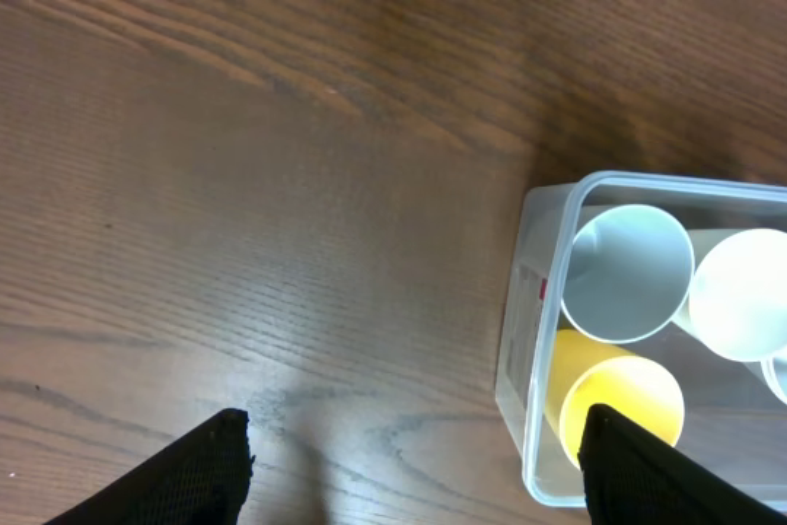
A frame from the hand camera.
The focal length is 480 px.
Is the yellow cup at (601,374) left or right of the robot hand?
The answer is right.
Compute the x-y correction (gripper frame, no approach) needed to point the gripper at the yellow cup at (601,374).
It's 114 millimeters to the right and 106 millimeters down in the gripper's frame.
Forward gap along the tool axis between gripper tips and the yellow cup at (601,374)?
Approximately 147 millimeters.
